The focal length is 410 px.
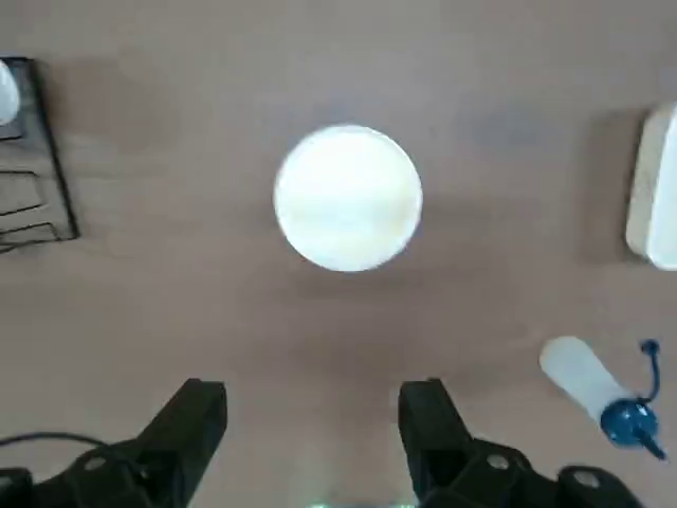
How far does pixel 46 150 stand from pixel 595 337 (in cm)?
78.6

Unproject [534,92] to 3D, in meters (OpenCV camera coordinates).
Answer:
(0.234, -0.201, 0.493)

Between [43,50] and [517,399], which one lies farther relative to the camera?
[517,399]

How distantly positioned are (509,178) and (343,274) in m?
0.25

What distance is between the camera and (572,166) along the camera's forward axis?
515 mm

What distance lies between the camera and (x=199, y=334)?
598 mm

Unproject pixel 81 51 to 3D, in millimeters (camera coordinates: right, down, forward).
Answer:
(-317, -253, 495)

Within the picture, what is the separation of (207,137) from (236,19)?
5.57 inches

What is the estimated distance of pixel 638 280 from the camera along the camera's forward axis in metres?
0.56

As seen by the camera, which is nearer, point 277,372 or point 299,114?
point 299,114

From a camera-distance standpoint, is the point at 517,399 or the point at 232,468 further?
the point at 232,468

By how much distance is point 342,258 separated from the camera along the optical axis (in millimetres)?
545

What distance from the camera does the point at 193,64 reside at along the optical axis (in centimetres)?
49.5

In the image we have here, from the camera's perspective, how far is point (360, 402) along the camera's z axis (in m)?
0.62

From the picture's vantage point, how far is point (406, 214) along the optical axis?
0.52 m

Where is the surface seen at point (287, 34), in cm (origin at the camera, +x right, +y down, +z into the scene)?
(-6.5, -26.6, 48.3)

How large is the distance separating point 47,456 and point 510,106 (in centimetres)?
87.8

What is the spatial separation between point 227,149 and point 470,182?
313 millimetres

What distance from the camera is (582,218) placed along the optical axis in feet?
1.75

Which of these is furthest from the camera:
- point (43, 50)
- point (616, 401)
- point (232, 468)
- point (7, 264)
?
point (232, 468)

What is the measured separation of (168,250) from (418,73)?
39.9cm

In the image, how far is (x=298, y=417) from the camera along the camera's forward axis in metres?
0.63

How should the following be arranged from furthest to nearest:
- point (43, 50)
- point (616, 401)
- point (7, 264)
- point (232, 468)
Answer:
point (232, 468), point (7, 264), point (43, 50), point (616, 401)
